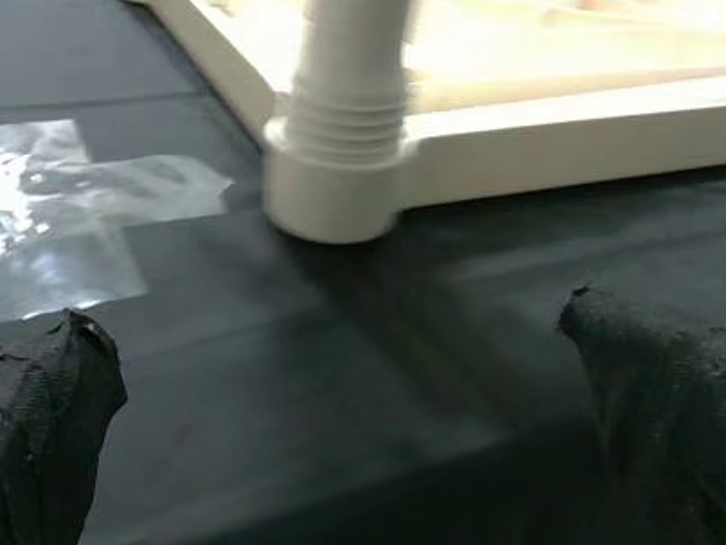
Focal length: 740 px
Is the point at (398,49) out past 10 cm from the camera?
Yep
Which sits closer to the camera, the point at (119,40) or the point at (365,263), in this frame? Reply in plain English.
Looking at the point at (119,40) and the point at (365,263), what sits nearer the lens is the point at (365,263).
I'm checking: the point at (214,522) further than 8 cm from the camera?
Yep
Quick one: depth of the point at (572,128)? Reply in plain English.
From where the picture was taken, the point at (572,128) is about 30.6 cm away.
The point at (365,263) and the point at (119,40): distance? Reply in plain English.
A string stretched from the point at (365,263) to the point at (119,40) would measure 24.6 cm.
